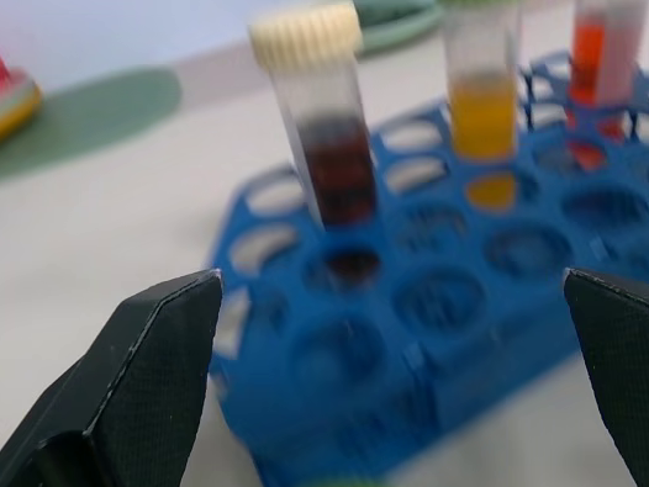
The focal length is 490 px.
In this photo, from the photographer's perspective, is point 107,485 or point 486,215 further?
point 486,215

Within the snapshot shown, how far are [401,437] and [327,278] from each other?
6.0cm

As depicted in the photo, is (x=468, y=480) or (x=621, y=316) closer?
(x=621, y=316)

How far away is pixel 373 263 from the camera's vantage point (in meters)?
0.176

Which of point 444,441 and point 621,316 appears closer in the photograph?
point 621,316

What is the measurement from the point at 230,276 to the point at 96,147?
30.2cm

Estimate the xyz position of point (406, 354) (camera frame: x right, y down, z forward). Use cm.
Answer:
(2.3, 3.1, 13.5)

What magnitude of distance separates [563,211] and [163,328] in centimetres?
14.8

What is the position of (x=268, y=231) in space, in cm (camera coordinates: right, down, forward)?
(-2.3, -0.5, 20.4)

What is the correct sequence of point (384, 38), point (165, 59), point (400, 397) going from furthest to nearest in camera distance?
1. point (165, 59)
2. point (384, 38)
3. point (400, 397)

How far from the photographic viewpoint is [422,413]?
0.147 m

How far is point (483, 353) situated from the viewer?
5.55 inches

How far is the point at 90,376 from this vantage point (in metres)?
0.064

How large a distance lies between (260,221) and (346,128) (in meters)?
0.059

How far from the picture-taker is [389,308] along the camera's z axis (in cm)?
14.9

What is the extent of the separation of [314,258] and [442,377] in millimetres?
66

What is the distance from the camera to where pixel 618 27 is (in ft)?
0.653

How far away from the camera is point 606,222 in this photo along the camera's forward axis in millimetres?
172

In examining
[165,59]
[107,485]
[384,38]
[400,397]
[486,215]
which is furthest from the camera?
[165,59]

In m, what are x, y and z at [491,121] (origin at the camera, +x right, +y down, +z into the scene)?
(0.068, -0.050, 0.196)

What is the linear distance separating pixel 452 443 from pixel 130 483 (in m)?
0.119

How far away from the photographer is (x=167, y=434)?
7.4 cm

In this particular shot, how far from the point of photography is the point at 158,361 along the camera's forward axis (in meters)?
0.072
